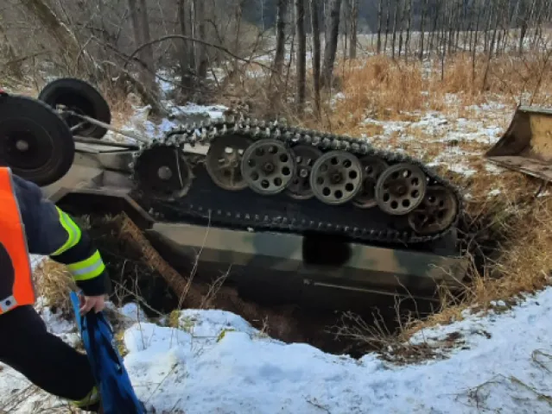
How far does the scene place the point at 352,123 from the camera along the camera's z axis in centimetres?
838

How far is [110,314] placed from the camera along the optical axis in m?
3.84

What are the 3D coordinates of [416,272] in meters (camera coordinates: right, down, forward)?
(1.23, 0.57, 4.18)

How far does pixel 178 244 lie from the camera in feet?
14.1

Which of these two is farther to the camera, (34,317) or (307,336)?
(307,336)

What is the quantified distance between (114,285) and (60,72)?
26.2ft

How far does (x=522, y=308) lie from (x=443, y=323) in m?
0.54

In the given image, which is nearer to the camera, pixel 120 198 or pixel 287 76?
pixel 120 198

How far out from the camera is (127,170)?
4598 mm

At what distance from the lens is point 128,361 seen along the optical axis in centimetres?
279

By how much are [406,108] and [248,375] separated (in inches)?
281

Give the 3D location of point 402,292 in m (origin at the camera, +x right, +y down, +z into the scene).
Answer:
(1.14, 0.77, 4.29)

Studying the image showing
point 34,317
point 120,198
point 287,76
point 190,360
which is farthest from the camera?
point 287,76

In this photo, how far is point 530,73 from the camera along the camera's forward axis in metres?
8.71

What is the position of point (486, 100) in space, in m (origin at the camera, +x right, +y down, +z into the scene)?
(3.88, -1.96, 8.78)

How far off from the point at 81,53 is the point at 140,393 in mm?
8404

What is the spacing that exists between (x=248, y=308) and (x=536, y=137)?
3.57 m

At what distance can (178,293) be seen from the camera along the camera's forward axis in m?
4.39

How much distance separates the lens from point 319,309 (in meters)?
4.47

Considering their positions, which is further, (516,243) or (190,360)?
(516,243)

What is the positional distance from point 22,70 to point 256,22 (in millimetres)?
23836

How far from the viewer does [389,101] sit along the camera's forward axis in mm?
9031

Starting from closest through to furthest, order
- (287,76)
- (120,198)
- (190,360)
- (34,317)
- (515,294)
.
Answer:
1. (34,317)
2. (190,360)
3. (515,294)
4. (120,198)
5. (287,76)
